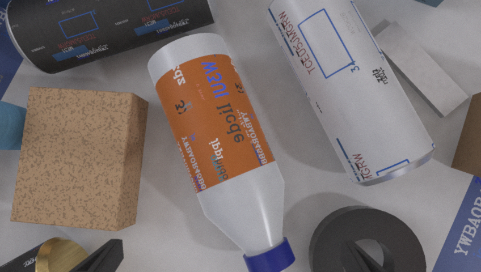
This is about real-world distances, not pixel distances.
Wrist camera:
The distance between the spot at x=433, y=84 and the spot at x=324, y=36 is 3.8 in.
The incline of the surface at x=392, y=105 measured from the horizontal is 16 deg.
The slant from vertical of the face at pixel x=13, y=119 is 1 deg.
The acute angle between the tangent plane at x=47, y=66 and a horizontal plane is 78 deg.
